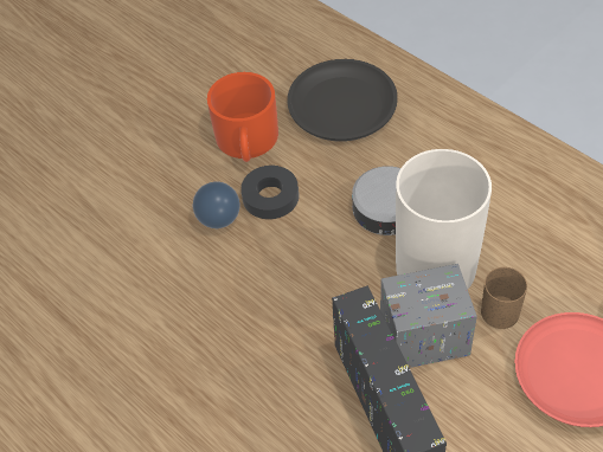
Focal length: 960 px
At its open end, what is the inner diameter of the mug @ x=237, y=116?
3 inches
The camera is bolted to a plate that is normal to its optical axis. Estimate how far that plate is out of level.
37 deg
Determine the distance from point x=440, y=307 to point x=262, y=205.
11 inches
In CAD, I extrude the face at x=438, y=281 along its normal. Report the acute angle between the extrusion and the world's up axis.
0 deg
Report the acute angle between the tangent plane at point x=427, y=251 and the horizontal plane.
89 deg
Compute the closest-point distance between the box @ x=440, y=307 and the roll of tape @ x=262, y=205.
7 inches
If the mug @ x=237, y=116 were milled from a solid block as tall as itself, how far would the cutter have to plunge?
3 inches
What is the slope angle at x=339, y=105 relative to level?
0 deg
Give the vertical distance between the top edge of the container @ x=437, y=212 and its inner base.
6 inches
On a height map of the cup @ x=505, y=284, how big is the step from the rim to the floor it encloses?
2 inches
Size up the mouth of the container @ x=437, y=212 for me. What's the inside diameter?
4 inches
